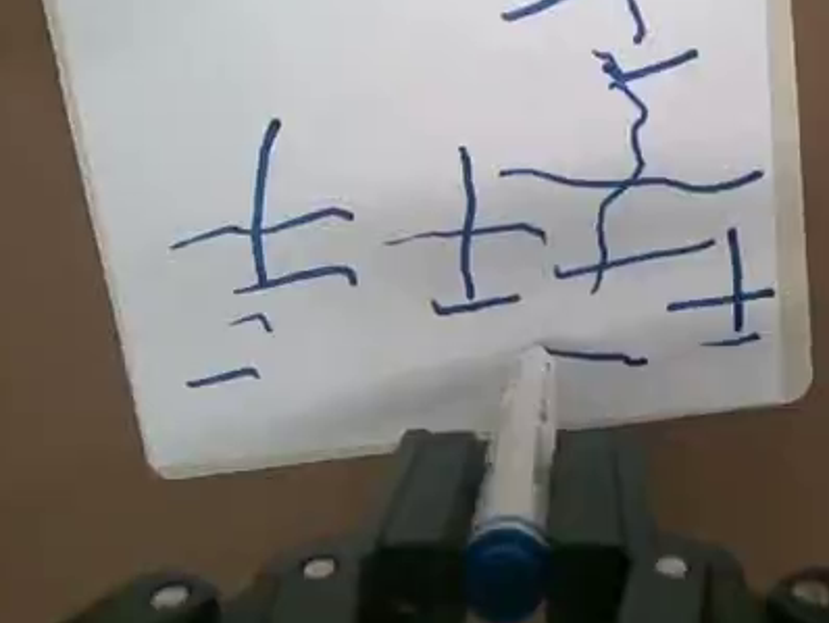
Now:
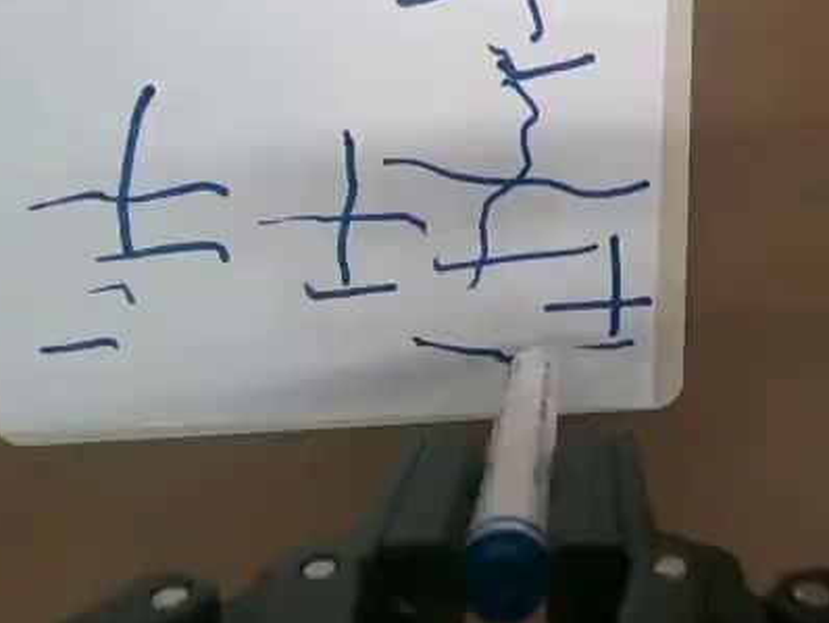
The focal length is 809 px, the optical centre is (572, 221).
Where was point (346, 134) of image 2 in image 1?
[462, 150]
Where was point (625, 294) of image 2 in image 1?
[747, 288]
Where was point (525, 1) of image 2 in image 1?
[626, 4]
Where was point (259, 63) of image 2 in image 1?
[375, 89]
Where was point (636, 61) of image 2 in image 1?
[739, 52]
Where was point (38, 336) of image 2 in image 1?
[184, 370]
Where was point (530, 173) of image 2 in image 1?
[643, 174]
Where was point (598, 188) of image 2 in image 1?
[712, 182]
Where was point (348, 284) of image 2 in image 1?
[473, 298]
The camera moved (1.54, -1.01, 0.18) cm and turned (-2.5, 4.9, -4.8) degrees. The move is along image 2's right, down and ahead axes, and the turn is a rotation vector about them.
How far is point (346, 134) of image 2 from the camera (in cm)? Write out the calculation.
In image 1: (462, 150)
Lens distortion: small
Corrected for the turn = (462, 150) rotated by (2.5, -4.9, 4.8) degrees = (398, 101)
Parallax in x = 398 − 346 = 52 px
Pixels from centre = 398 − 572 = -174 px
Depth = (focal length × move right − pixels from centre × move ahead) ÷ parallax = (809 × 1.54 − (-174) × 0.18) ÷ 52 = (1245.86 − (-31.32)) ÷ 52 = 1277.18 ÷ 52 = 24.6 cm
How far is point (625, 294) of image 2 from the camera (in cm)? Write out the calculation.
In image 1: (747, 288)
Lens distortion: small
Corrected for the turn = (747, 288) rotated by (2.5, -4.9, 4.8) degrees = (671, 263)
Parallax in x = 671 − 625 = 46 px
Pixels from centre = 671 − 572 = 99 px
Depth = (focal length × move right − pixels from centre × move ahead) ÷ parallax = (809 × 1.54 − 99 × 0.18) ÷ 46 = (1245.86 − 17.82) ÷ 46 = 1228.04 ÷ 46 = 26.7 cm
